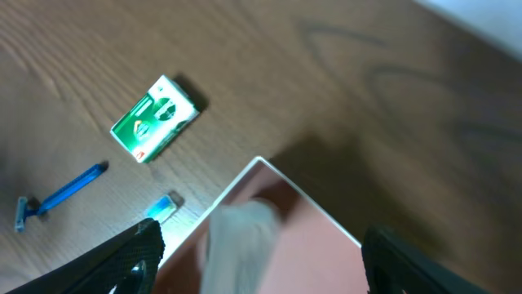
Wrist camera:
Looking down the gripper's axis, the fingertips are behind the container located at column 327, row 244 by 0.143 m.
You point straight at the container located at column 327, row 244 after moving 0.073 m right and 0.144 m down.
